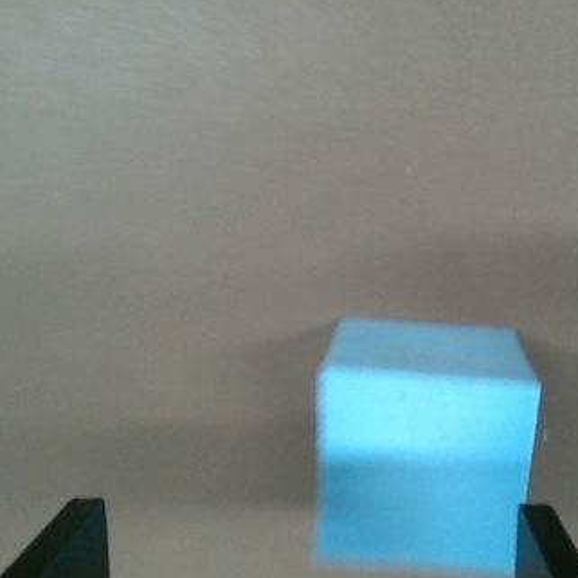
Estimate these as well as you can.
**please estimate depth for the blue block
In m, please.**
0.193

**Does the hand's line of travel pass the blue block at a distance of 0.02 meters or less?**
Nope.

